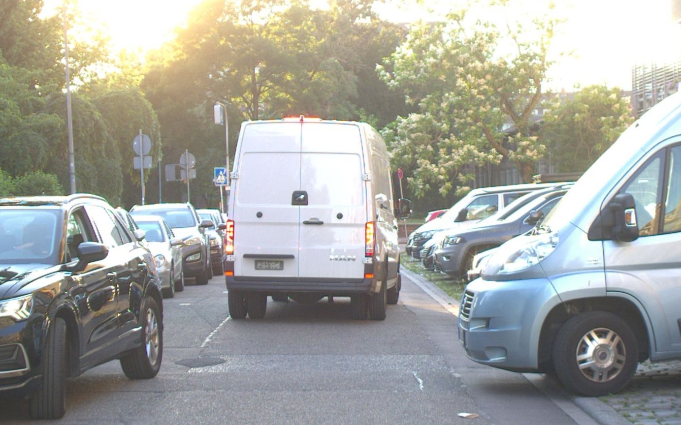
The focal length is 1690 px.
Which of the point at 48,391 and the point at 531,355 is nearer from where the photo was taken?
the point at 48,391

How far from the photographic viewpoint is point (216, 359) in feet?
53.4

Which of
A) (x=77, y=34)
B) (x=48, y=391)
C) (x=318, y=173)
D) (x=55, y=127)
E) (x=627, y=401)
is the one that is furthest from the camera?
(x=77, y=34)

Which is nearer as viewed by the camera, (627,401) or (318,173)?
(627,401)

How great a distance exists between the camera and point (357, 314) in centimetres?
2216

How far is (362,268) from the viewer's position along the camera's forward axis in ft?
68.9

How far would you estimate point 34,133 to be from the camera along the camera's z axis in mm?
53840

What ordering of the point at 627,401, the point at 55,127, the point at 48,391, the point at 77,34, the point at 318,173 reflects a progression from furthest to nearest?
the point at 77,34, the point at 55,127, the point at 318,173, the point at 627,401, the point at 48,391

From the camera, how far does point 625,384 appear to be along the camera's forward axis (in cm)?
1298

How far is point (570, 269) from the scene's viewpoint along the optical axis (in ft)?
42.8

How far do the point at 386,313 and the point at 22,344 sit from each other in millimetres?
11202

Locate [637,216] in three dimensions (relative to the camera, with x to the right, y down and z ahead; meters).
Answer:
(2.23, 0.03, 12.71)

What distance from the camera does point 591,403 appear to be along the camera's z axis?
12.7 metres

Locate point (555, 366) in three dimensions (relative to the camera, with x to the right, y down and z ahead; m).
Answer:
(1.70, 1.21, 13.35)

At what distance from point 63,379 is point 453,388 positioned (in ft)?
11.7

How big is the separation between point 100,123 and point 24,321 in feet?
147

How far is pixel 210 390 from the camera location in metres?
13.3

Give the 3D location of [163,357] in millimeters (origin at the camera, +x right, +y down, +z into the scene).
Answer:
(-1507, 1225, 14316)

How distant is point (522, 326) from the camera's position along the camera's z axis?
13064 millimetres

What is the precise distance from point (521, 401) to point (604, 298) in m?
1.16

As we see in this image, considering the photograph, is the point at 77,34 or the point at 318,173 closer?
the point at 318,173

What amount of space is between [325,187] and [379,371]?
6.38 metres

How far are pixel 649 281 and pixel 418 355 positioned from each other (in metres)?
4.01
